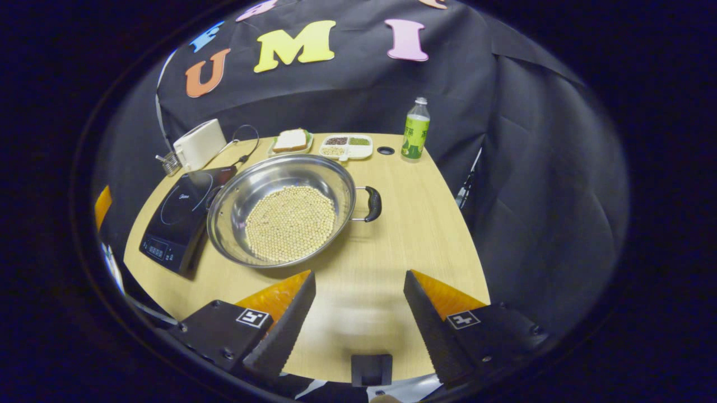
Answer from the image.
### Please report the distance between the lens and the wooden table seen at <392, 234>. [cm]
31.9

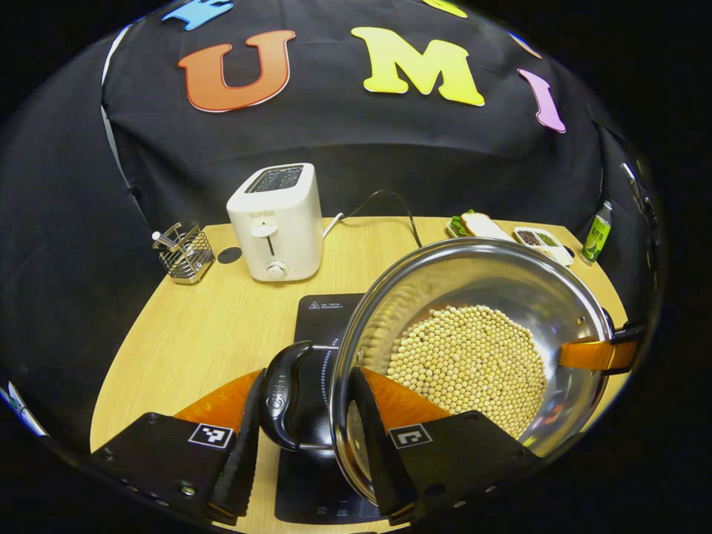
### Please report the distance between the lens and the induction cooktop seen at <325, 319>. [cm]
25.5

